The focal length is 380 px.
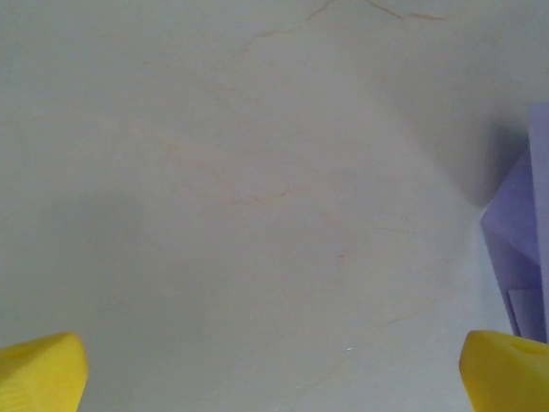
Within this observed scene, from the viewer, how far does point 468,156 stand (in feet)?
0.73

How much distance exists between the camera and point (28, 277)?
0.13 metres

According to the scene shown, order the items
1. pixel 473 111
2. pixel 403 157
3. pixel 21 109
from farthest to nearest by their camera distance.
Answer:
pixel 473 111 → pixel 403 157 → pixel 21 109

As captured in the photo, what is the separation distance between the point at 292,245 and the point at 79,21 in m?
0.12

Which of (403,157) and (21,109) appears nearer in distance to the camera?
(21,109)

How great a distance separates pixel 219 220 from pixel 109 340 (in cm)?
6.2

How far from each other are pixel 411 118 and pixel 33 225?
0.18 meters

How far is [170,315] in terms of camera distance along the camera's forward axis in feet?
0.49

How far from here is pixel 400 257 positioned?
198 millimetres

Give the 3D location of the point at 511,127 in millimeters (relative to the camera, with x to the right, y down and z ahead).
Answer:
(149, -50, 239)

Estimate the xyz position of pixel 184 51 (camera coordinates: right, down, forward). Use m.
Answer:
(-0.037, -0.064, 0.154)

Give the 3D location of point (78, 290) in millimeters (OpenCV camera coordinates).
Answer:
(-72, 31, 135)

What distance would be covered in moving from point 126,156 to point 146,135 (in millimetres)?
11

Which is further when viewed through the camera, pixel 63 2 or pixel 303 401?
pixel 303 401

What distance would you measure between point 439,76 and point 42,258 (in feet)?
0.71

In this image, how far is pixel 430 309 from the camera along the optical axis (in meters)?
0.21

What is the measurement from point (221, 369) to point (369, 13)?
18.7cm

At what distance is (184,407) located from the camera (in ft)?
0.49

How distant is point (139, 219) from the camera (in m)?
0.14

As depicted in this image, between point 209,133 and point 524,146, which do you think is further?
point 524,146

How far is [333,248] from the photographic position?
18.1 cm

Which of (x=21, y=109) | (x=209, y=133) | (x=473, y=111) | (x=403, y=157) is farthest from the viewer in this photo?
(x=473, y=111)

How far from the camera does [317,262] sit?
6.97 inches
